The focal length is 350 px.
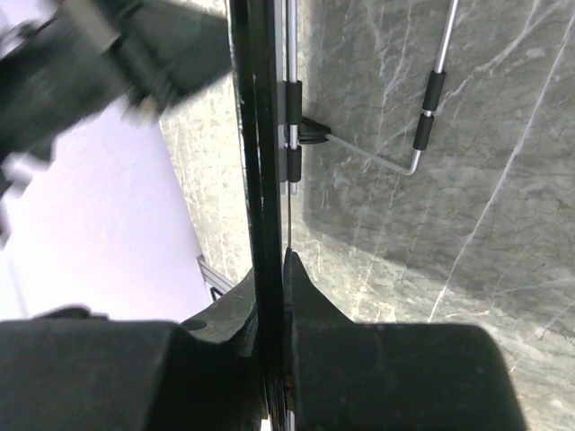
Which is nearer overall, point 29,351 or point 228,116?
point 29,351

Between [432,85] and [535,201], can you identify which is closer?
[535,201]

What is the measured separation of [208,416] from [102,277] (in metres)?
0.850

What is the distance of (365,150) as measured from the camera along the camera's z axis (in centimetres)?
32.4

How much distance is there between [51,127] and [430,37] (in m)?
0.274

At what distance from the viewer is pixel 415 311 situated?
355 mm

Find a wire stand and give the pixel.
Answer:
(416, 162)

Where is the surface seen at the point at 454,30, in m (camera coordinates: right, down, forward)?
(0.103, -0.118, 0.225)

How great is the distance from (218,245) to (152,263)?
206 millimetres

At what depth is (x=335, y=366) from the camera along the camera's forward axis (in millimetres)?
31

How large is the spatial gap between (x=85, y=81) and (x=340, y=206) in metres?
0.254

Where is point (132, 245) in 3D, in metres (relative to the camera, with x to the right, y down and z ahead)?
(-0.371, 0.073, 0.803)

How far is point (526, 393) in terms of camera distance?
0.289 meters

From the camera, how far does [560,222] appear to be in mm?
220

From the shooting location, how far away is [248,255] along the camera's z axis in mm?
644

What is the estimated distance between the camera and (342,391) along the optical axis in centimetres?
3.0

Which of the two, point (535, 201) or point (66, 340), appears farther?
point (535, 201)

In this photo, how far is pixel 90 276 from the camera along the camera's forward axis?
76.5cm
